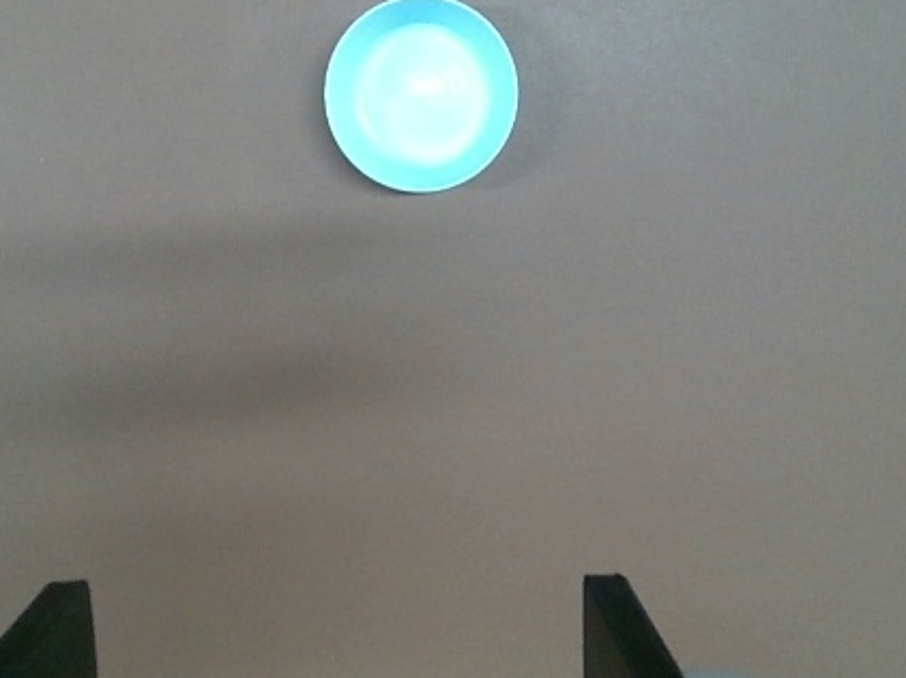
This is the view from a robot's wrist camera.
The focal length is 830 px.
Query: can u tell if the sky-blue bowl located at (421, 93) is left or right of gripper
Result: right
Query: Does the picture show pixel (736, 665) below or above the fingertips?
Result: below
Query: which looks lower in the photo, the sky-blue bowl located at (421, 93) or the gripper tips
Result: the gripper tips
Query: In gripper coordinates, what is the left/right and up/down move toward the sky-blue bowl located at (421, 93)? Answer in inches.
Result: right by 1.3 / up by 5.6
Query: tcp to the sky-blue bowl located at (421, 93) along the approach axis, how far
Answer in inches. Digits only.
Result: 15.9
